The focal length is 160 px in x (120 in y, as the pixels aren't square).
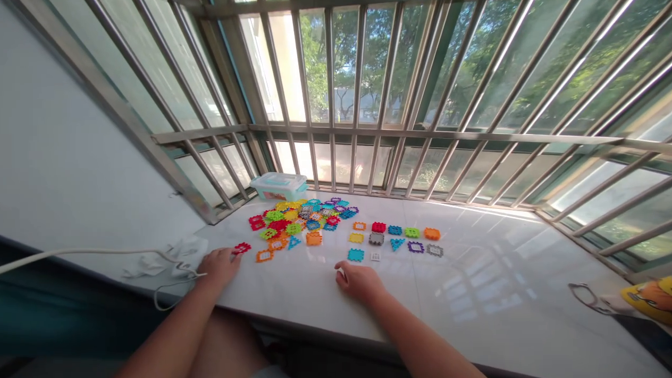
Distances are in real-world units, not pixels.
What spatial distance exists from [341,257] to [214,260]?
0.368m

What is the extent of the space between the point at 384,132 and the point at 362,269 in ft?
2.100

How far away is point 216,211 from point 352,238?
0.630 m

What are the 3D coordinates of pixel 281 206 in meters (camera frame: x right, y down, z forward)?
(-0.256, 0.111, 0.797)

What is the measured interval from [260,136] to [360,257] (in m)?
0.877

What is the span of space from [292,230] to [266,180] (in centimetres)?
38.5

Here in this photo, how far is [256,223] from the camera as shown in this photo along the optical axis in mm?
699

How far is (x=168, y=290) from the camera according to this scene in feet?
1.518

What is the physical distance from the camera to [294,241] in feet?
1.985

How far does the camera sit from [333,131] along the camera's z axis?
0.710 metres

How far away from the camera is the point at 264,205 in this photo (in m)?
0.831

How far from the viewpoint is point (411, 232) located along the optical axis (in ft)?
2.027

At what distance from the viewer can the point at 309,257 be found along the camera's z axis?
53.3 cm

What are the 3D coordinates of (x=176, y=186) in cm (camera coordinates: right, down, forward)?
(-52.2, -1.0, 57.2)

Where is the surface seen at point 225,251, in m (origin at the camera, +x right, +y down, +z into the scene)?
(-0.343, 0.257, 0.526)

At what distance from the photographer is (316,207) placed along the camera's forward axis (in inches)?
30.40

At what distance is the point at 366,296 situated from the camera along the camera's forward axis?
15.25 inches

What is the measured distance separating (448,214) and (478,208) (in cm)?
13.9
